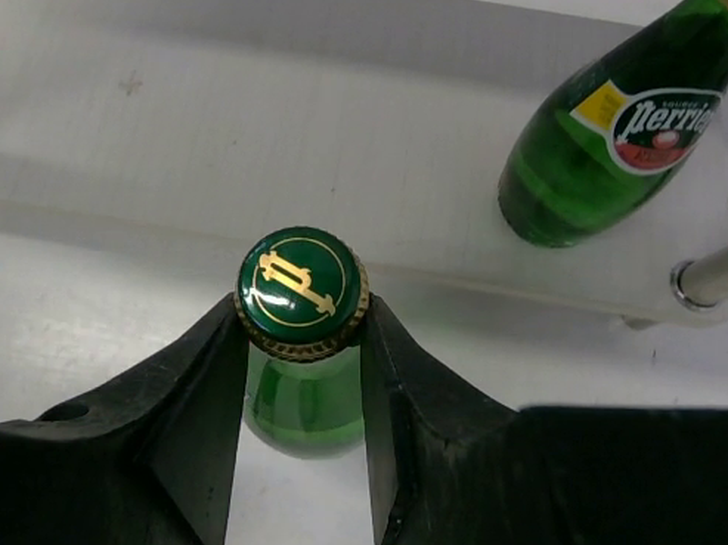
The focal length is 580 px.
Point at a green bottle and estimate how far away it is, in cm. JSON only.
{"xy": [613, 135], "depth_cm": 23.3}
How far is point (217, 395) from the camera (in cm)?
8.3
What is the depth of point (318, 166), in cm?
34.5
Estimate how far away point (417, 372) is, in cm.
9.5
